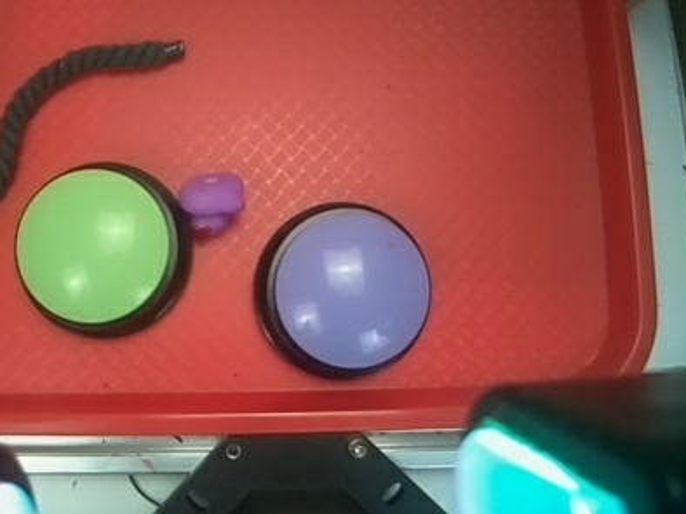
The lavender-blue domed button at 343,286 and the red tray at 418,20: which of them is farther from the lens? the red tray
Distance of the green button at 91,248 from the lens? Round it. 25cm
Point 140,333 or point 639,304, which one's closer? point 140,333
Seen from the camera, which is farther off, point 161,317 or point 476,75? point 476,75
